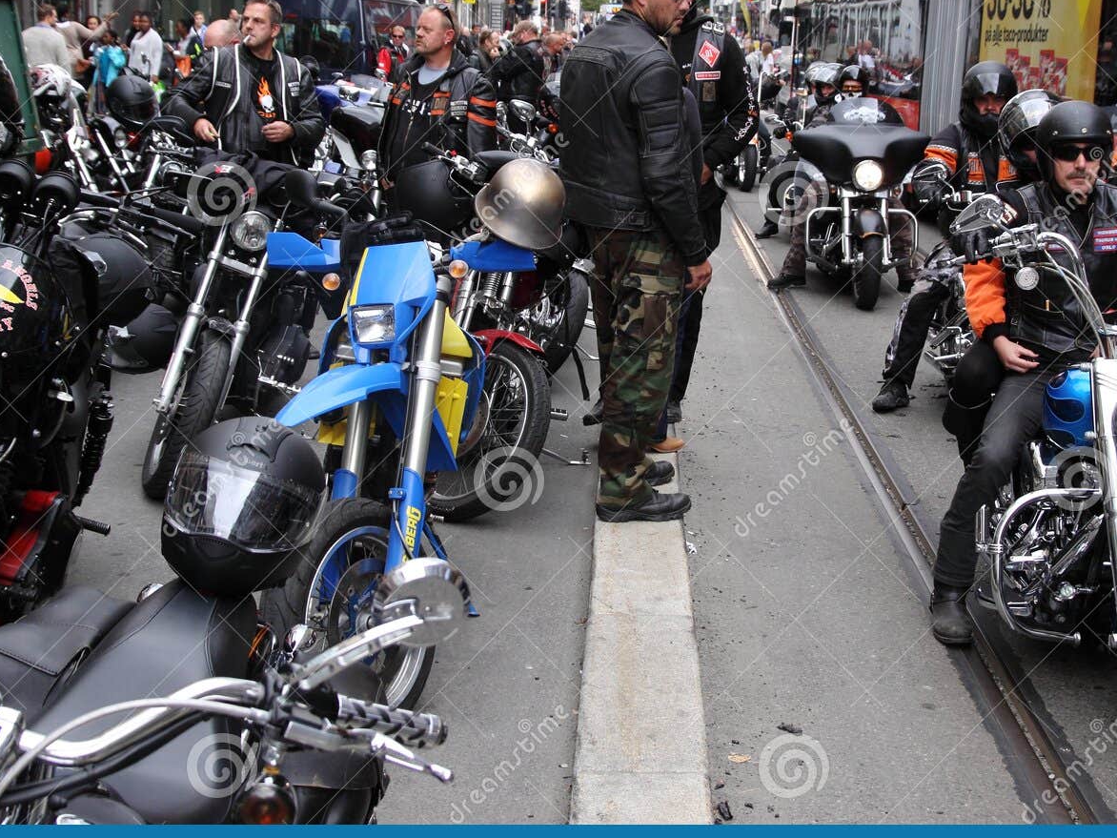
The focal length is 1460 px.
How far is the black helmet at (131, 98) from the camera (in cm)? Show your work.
Edge pixels: (110, 82), (151, 120)
Actual span ≈ 30.2 cm
Span in pixels = sqrt((151 - 110)^2 + (120 - 82)^2) = 56 px
Distance from the camera = focal length * actual span / span in pixels = 1460 * 30.2 / 56 = 787.4 cm
